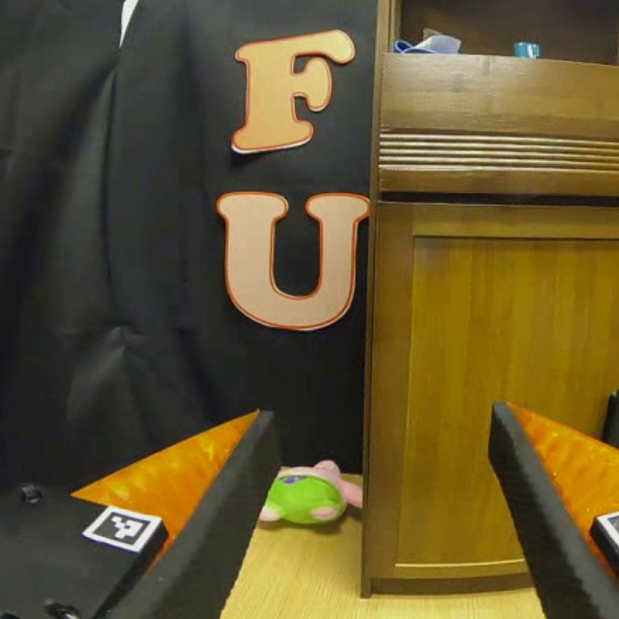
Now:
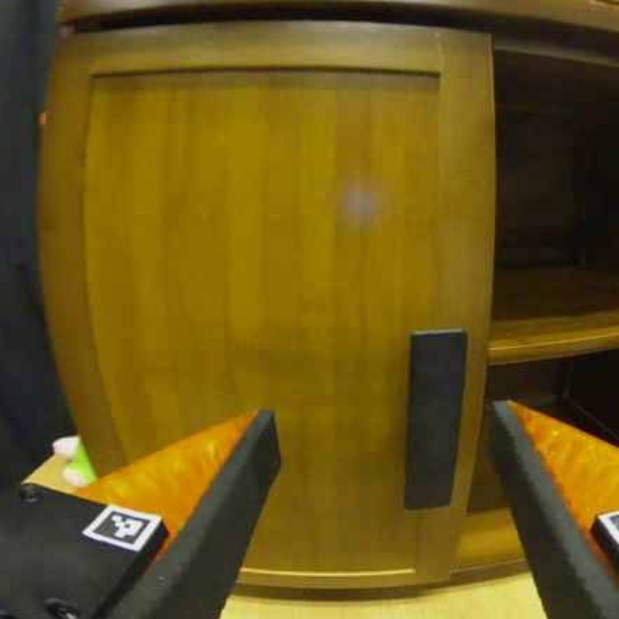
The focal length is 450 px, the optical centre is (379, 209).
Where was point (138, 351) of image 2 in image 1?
[439, 419]
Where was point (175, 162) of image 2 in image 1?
[480, 300]
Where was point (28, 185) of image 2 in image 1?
[200, 258]
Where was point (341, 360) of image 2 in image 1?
[567, 414]
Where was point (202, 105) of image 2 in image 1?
[497, 263]
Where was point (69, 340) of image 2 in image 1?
[384, 415]
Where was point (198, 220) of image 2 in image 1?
[493, 336]
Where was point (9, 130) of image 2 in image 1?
[177, 207]
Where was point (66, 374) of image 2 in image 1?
[374, 438]
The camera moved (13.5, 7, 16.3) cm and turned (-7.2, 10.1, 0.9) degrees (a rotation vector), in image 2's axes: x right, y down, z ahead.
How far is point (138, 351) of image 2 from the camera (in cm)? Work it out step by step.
Same point in image 1: (439, 419)
Lens distortion: too large to triangulate
Estimated depth ~ 23.2 cm
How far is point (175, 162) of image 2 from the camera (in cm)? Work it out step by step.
Same point in image 1: (480, 300)
Lens distortion: too large to triangulate
Estimated depth ~ 23.4 cm
